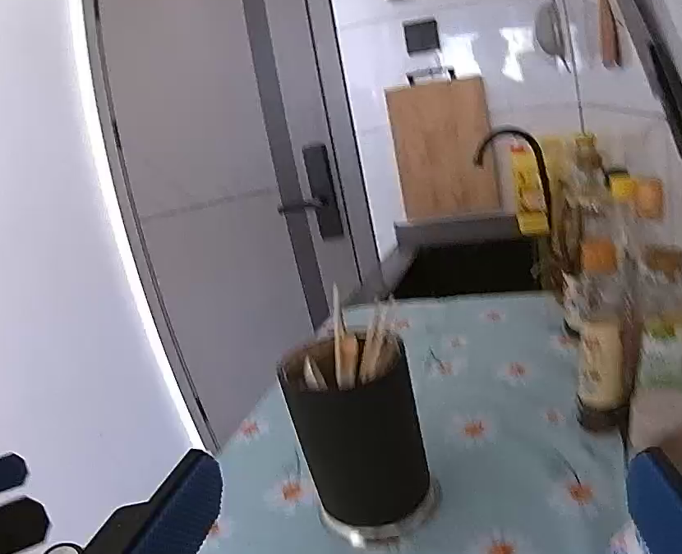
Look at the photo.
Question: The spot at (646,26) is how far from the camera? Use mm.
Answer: 374

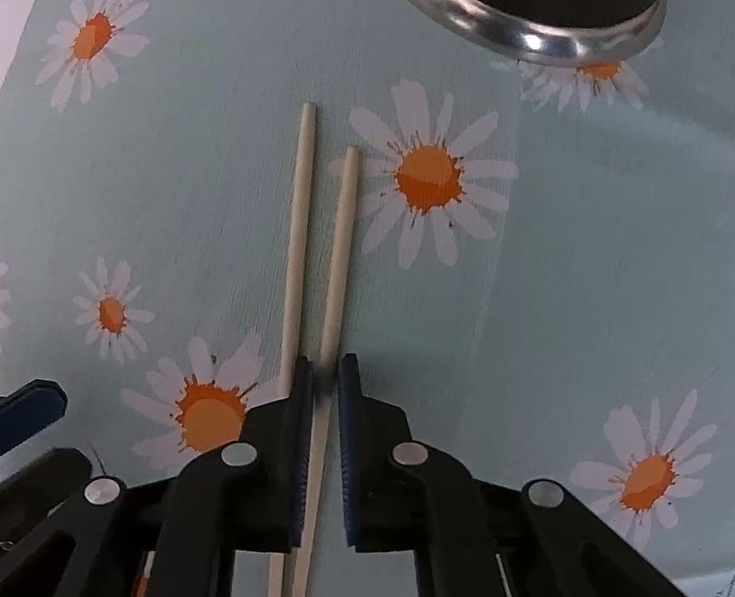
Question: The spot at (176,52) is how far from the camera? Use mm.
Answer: 129

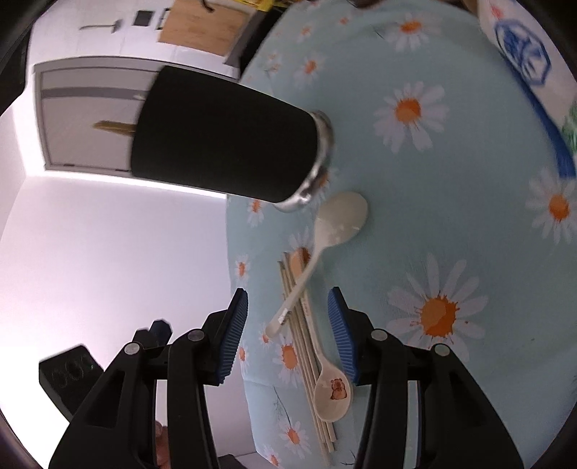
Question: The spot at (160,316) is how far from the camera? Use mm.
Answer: 1151

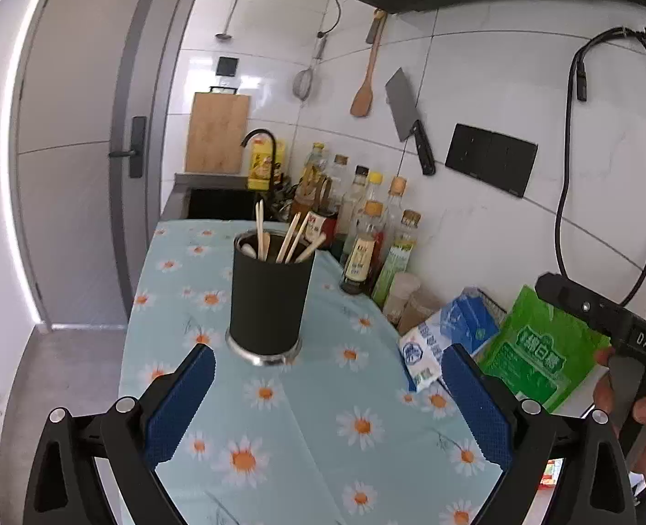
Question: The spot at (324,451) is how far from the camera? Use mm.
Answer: 279

